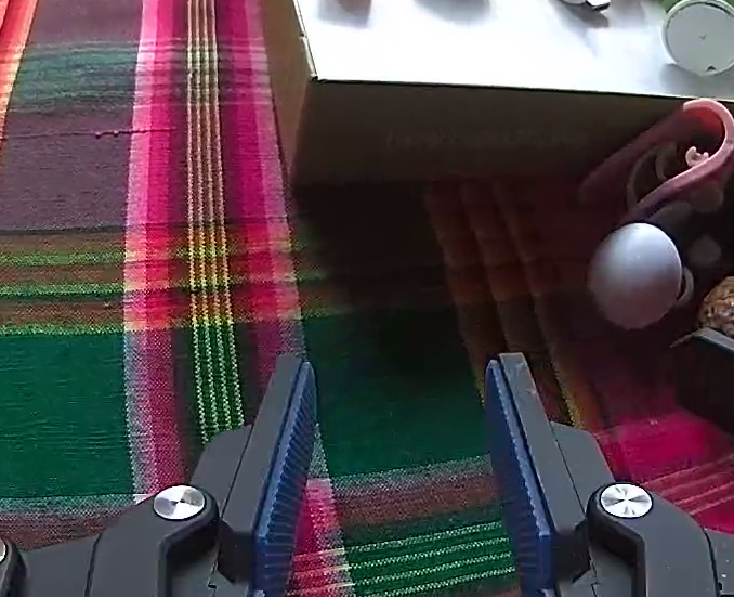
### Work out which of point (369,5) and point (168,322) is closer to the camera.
Point (168,322).

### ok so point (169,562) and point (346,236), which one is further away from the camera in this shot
Point (346,236).

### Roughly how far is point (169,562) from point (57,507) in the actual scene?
5.8 cm.

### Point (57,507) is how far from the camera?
11.7 cm.

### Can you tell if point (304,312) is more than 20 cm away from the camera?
No.

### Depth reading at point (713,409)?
12.7 cm.

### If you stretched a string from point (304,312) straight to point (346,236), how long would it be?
2.4 cm.

